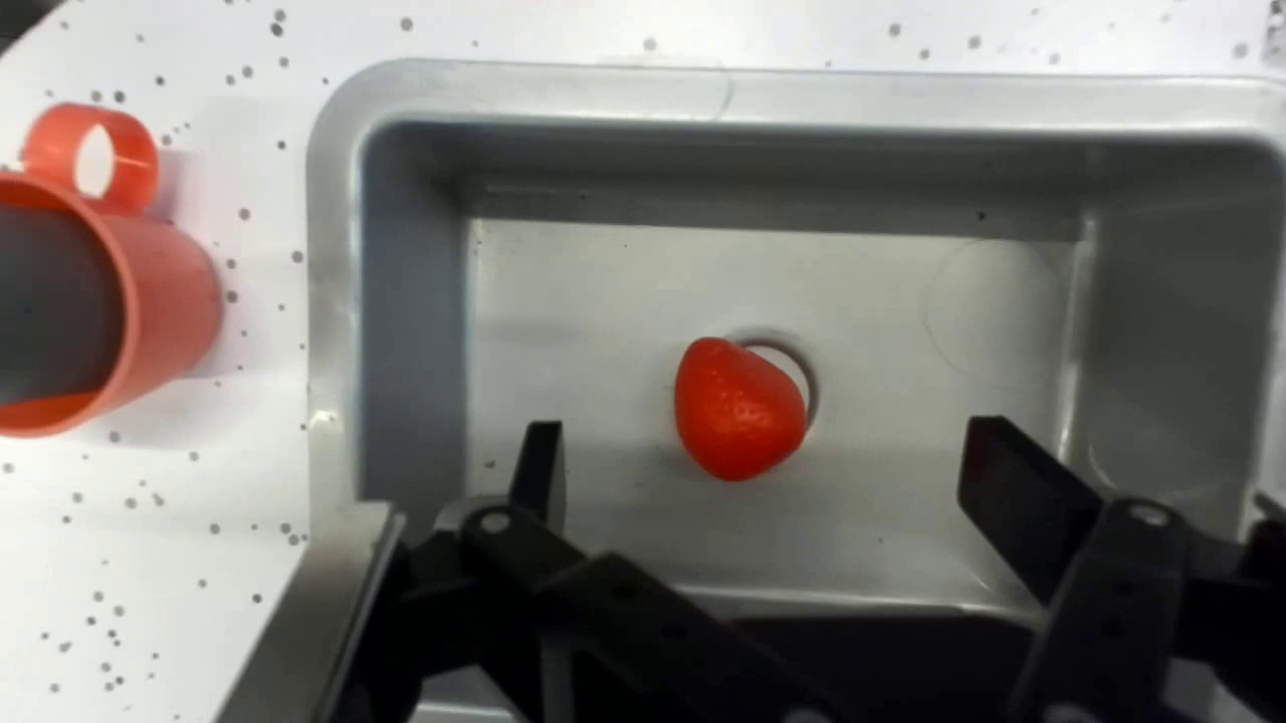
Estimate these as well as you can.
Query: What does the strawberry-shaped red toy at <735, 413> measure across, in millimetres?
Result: around 45 mm
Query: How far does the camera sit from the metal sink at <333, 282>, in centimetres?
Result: around 19.8 cm
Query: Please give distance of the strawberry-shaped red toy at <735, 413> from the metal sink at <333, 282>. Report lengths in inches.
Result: around 4.7 in
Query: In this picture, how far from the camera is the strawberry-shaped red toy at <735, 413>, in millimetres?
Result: around 222 mm
